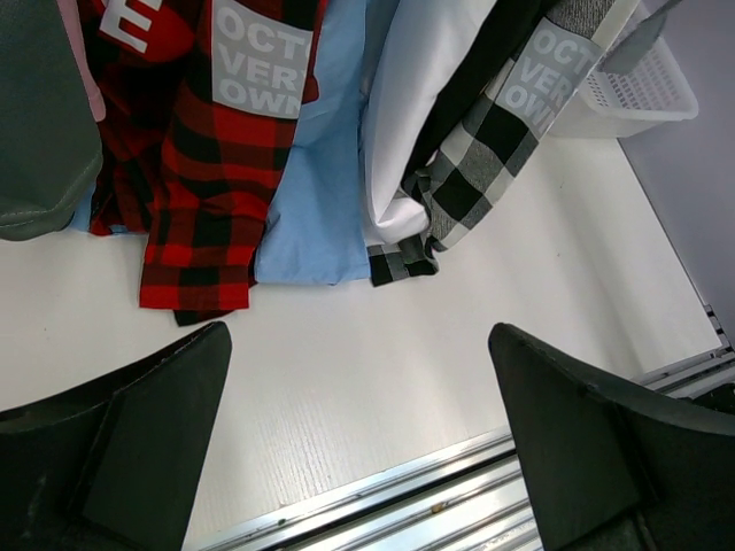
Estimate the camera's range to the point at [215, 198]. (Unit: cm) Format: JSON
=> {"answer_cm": 41.0}
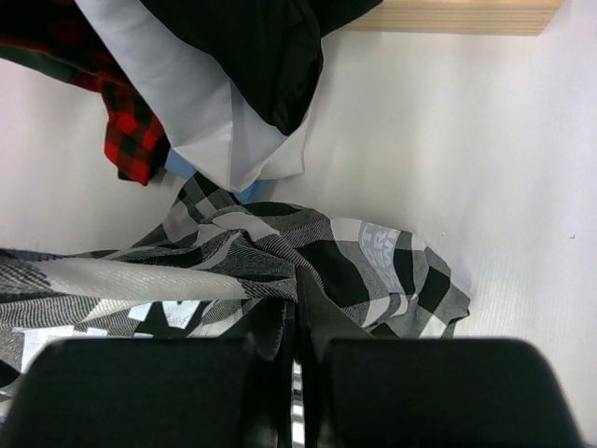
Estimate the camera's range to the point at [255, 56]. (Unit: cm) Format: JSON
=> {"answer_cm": 22.0}
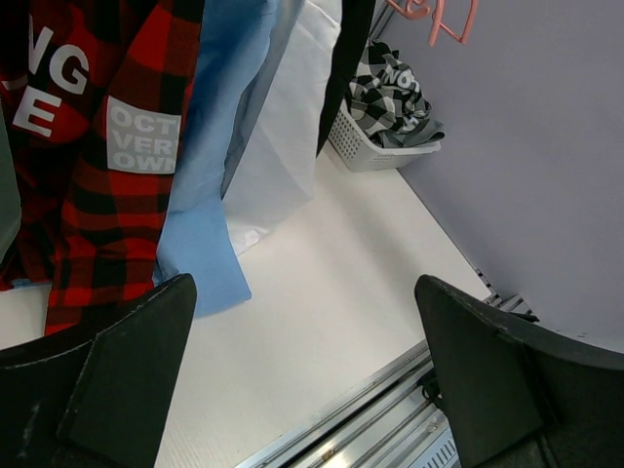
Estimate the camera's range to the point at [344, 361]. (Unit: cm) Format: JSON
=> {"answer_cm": 57.2}
